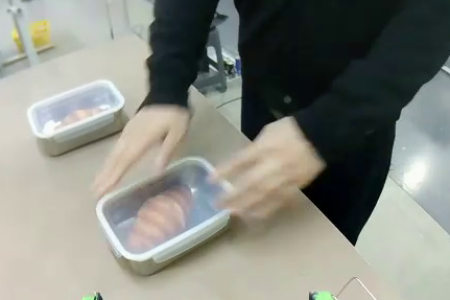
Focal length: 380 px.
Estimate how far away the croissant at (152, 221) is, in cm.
57.0
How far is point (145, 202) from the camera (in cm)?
57.8
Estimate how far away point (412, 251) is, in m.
1.421
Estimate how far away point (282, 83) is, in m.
0.639
